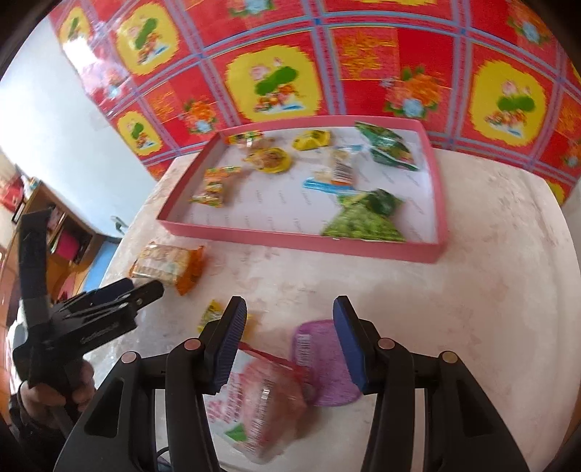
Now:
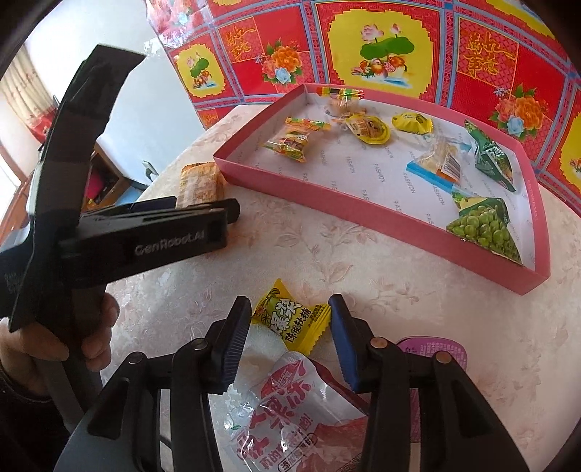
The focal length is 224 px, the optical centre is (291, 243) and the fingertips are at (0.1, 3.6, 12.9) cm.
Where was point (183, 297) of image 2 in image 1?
[157, 327]
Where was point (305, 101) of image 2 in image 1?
[224, 146]
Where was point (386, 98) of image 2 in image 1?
[287, 124]
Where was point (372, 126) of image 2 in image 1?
[272, 157]
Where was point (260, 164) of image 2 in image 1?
[194, 214]
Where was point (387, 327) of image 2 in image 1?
[290, 317]
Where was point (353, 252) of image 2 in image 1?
[262, 267]
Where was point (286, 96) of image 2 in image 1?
[205, 148]
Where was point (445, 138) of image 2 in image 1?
[336, 147]
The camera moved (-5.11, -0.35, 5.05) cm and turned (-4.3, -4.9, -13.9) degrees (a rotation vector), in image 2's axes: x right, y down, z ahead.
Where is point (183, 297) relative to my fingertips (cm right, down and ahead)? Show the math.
In image 1: (157, 327)
Lens distortion: too large to triangulate
Estimated depth ≈ 14.9 cm
Right of the camera ≈ -8.0 cm
Down from the camera ≈ 4.1 cm
Offset = (right, down, depth) − fingertips = (-8.0, 4.1, 14.9) − (0.1, 3.6, 12.9) = (-8.1, 0.5, 2.0) cm
Between the fingers? no
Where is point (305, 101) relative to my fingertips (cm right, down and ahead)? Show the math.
In image 1: (224, 146)
Lens distortion: too large to triangulate
Estimated depth ≈ 25.3 cm
Right of the camera ≈ 1.9 cm
Down from the camera ≈ -18.8 cm
Offset = (right, down, depth) − fingertips = (1.9, -18.8, 25.3) − (0.1, 3.6, 12.9) = (1.8, -22.4, 12.4) cm
Between the fingers? no
